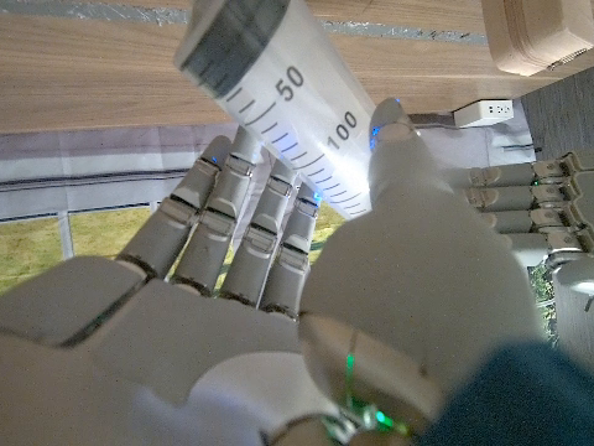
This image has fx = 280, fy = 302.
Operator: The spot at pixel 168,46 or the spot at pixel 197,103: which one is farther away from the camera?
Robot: spot at pixel 197,103
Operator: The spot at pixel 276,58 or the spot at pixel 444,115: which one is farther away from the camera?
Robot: spot at pixel 444,115
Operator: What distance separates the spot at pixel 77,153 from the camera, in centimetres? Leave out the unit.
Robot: 42.4
